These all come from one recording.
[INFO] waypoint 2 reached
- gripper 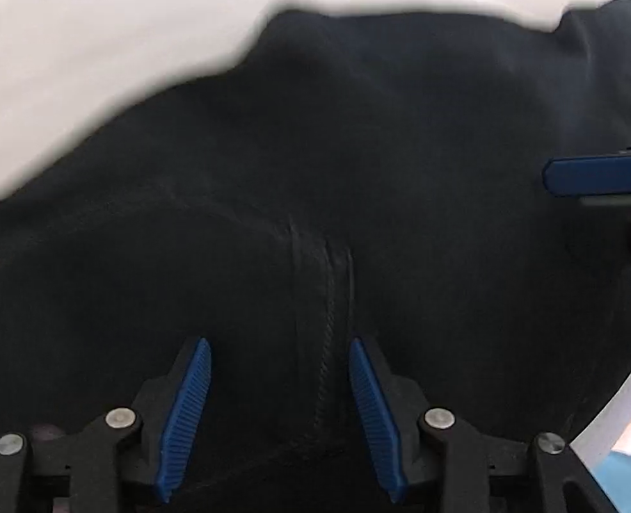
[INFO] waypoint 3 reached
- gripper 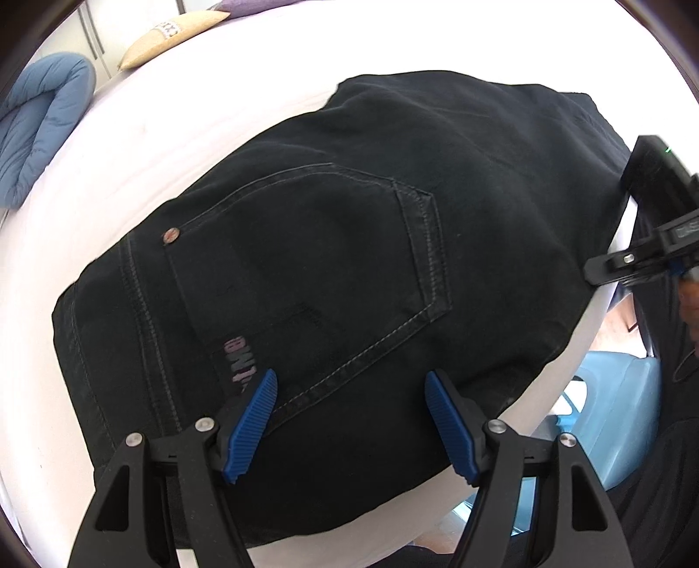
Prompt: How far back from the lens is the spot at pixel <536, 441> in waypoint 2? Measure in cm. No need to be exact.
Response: 8 centimetres, roughly.

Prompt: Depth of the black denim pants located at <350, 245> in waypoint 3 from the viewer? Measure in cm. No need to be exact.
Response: Its depth is about 15 centimetres.

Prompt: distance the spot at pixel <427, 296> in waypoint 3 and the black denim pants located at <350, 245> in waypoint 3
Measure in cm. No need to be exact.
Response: Looks like 5 centimetres.

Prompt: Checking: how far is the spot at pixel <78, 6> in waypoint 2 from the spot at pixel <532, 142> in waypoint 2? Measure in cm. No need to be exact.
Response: About 34 centimetres.

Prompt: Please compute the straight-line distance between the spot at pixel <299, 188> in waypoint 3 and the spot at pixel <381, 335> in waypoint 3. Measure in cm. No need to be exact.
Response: They're about 10 centimetres apart.

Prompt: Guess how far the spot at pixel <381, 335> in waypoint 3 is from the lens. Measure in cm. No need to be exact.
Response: Depth: 14 centimetres.

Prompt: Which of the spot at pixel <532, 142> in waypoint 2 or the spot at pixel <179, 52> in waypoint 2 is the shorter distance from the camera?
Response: It's the spot at pixel <532, 142> in waypoint 2.

